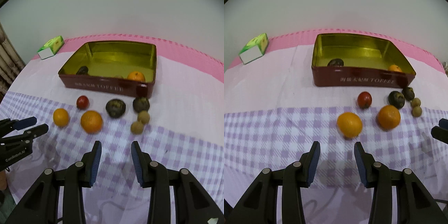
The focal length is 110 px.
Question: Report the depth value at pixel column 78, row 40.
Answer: ~44.4 centimeters

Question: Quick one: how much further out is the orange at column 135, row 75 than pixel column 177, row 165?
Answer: ~6.5 centimeters

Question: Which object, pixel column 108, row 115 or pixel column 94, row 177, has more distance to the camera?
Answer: pixel column 108, row 115

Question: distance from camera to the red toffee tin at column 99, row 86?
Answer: ~22.8 centimeters

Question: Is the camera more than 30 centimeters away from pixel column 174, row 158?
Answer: no

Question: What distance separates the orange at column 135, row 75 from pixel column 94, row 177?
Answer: ~20.1 centimeters

